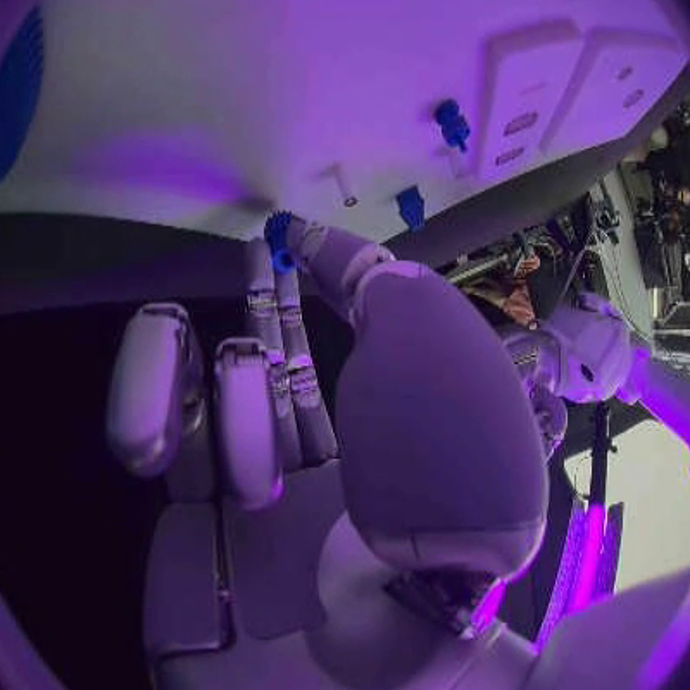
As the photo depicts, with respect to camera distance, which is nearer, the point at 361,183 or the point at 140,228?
the point at 140,228

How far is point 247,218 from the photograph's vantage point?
0.407 feet

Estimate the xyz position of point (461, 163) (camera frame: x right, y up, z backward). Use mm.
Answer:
(86, 105, -138)

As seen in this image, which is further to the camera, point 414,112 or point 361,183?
point 361,183

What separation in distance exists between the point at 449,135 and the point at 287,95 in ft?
0.257

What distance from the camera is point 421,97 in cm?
7.9

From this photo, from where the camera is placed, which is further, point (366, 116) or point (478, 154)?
point (478, 154)

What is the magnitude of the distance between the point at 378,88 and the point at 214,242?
0.419 feet

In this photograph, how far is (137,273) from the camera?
12.3 centimetres

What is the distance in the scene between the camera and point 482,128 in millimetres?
100

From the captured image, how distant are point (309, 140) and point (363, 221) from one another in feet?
0.347

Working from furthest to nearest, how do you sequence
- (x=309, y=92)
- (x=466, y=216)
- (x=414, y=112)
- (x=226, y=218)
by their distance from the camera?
(x=466, y=216) > (x=226, y=218) > (x=414, y=112) > (x=309, y=92)

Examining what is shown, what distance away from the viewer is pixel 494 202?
232 millimetres

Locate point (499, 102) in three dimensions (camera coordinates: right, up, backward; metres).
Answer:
(0.079, 0.096, -0.077)

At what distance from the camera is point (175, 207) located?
8.8 cm

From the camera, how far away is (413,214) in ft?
0.523

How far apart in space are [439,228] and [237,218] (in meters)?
0.245

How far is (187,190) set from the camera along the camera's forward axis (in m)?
0.083

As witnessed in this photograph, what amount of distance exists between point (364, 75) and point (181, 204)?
0.095 m

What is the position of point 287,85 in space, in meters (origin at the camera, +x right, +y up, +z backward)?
(-0.020, 0.071, -0.059)

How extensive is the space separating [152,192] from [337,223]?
130mm

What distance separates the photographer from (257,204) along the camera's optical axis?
0.117 m

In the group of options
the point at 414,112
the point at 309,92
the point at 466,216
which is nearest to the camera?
the point at 309,92
